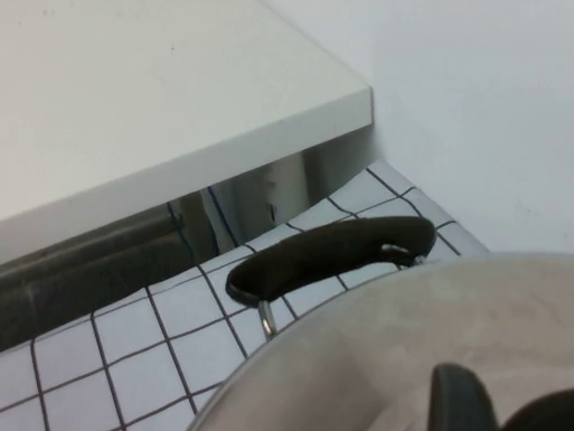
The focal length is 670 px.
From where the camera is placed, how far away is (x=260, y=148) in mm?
520

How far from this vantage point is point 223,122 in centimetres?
51.5

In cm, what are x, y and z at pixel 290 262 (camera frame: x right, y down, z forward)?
(0.1, 1.6, 23.1)

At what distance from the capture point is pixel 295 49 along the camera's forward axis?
0.591 m

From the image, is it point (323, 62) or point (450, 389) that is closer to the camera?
point (450, 389)

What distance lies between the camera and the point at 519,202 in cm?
43.7

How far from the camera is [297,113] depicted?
0.523 meters

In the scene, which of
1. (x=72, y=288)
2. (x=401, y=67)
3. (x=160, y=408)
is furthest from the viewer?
(x=72, y=288)

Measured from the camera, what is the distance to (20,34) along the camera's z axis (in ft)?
2.116

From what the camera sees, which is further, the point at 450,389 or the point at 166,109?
the point at 166,109

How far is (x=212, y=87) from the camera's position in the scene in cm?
55.3

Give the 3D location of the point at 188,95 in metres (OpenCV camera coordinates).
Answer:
(-0.079, -0.096, 0.547)

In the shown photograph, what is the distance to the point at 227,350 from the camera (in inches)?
15.70

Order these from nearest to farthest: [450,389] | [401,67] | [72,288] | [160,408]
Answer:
[450,389] → [160,408] → [401,67] → [72,288]

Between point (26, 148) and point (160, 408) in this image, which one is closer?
point (160, 408)

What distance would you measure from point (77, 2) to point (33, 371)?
0.416m

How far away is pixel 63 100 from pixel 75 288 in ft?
2.773

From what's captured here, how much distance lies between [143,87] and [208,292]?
8.22 inches

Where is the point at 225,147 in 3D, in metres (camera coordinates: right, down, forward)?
(-0.046, -0.051, 0.503)

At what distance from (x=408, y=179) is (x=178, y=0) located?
31.0 cm

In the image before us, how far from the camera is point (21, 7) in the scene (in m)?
0.688

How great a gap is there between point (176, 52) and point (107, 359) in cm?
30.2

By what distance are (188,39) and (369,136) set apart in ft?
0.615
